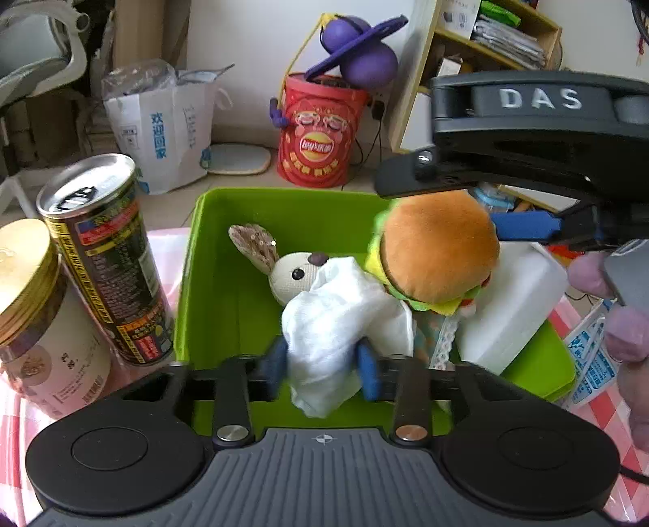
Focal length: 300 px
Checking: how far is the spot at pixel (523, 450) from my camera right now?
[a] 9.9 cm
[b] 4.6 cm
b
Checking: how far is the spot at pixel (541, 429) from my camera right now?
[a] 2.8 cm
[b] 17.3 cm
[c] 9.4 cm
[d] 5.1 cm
d
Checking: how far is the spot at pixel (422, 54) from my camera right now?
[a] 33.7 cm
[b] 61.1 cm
b
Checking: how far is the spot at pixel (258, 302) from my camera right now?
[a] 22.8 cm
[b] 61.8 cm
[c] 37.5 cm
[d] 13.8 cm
a
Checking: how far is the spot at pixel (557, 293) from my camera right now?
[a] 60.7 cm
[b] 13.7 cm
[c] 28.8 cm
b
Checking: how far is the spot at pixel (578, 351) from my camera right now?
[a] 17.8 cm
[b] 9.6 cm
a
